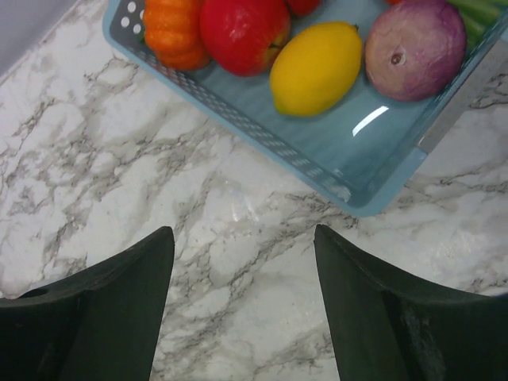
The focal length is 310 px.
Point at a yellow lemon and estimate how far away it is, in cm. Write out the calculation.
Location: (316, 67)
Edges: (316, 24), (316, 114)
Size in the image = 114 − 24 = 90 px
Real size ≈ 7.3 cm
Depth = focal length × real size ÷ size in the image = 310 × 7.3 ÷ 90 = 25.1 cm
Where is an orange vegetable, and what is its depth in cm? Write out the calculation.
Location: (170, 20)
Edges: (144, 36), (199, 33)
Size in the image = √((199 − 144)² + (36 − 33)²) = 55 px
Real size ≈ 5.1 cm
Depth = focal length × real size ÷ size in the image = 310 × 5.1 ÷ 55 = 28.7 cm
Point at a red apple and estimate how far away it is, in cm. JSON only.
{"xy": [244, 32], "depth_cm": 25.2}
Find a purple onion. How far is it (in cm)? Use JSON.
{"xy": [417, 41], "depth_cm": 22.1}
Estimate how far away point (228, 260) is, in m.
0.361
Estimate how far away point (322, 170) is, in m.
0.302
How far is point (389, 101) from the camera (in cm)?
28.6
